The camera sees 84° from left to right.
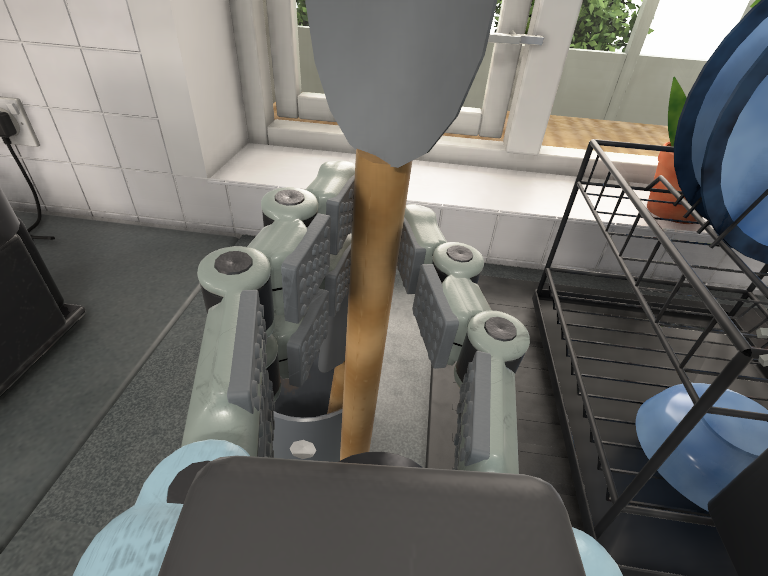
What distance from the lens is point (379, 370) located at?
0.183m

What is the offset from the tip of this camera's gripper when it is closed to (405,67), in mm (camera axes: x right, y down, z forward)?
(8, -38, -37)

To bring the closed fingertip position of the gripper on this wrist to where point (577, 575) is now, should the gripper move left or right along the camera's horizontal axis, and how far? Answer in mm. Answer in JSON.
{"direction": "right", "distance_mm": 17}

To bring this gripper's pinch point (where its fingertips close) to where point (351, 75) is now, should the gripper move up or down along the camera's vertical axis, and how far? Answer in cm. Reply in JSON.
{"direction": "up", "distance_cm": 4.0}

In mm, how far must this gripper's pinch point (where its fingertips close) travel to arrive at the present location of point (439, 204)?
639

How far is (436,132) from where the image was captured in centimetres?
10.1

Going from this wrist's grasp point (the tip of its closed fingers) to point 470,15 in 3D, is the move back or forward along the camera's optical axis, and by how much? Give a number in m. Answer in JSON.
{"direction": "back", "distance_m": 0.055}

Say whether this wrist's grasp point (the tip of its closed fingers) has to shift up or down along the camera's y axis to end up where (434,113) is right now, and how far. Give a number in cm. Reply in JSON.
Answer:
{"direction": "up", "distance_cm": 2.5}

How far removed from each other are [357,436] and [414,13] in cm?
17.8

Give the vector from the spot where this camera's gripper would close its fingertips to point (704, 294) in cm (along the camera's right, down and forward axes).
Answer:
(22.5, 2.2, 15.3)

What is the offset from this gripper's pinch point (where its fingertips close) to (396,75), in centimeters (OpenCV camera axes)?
(0.6, -3.7, -3.4)

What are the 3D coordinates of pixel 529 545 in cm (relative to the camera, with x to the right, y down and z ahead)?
(1.1, 1.9, 3.2)

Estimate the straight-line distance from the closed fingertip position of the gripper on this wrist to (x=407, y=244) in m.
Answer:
0.016

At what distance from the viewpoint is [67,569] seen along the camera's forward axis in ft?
1.294

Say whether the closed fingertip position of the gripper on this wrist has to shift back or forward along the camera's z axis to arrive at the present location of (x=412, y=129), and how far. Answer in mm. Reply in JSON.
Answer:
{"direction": "back", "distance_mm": 36}

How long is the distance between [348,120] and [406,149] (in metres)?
0.020

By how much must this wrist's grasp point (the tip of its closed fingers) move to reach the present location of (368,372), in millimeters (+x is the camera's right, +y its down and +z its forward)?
(-4, 52, 32)

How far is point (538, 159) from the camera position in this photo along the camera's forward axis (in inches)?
35.10

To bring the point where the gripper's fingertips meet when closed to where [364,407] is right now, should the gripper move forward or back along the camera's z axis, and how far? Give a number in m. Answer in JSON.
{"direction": "forward", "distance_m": 0.049}
